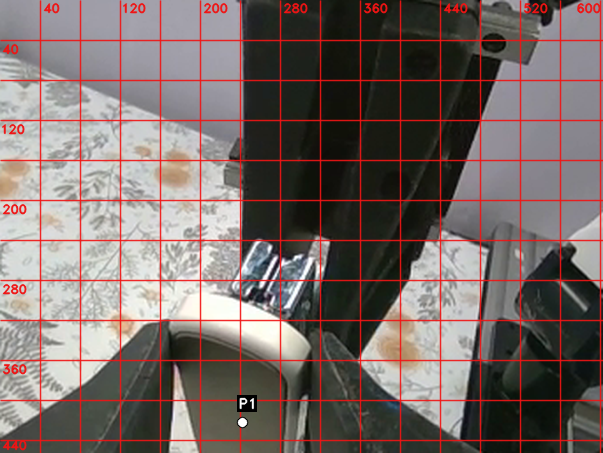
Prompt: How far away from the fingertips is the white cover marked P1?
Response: 1.7 centimeters

